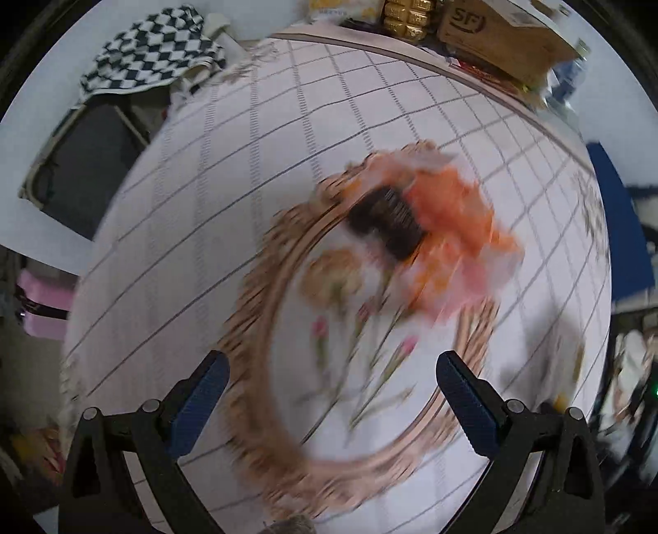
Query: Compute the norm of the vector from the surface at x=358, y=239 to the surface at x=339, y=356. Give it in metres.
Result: 0.094
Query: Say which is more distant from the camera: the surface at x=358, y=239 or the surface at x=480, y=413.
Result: surface at x=358, y=239
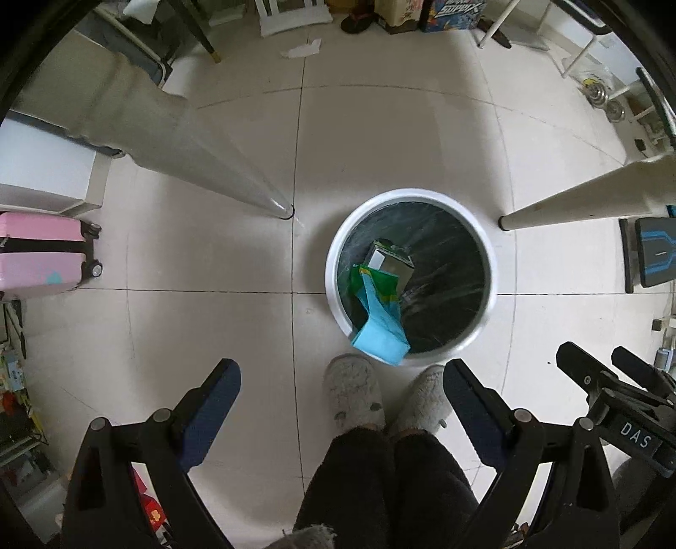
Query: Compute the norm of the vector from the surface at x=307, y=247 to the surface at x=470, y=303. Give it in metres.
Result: 0.393
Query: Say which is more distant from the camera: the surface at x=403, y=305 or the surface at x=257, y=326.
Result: surface at x=257, y=326
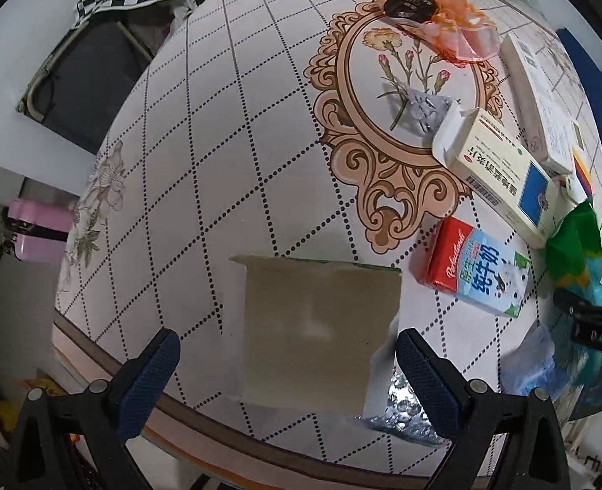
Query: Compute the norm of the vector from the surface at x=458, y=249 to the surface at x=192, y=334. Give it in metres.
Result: 0.212
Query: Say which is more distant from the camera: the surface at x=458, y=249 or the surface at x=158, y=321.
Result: surface at x=158, y=321
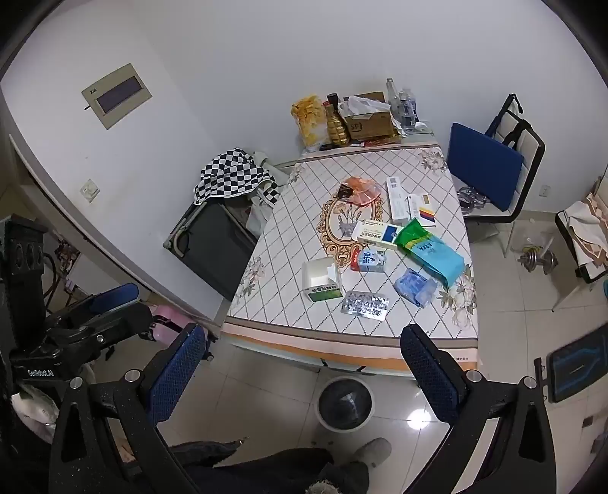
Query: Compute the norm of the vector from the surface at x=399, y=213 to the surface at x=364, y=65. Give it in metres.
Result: 0.795
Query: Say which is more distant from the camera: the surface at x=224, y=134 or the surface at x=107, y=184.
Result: surface at x=224, y=134
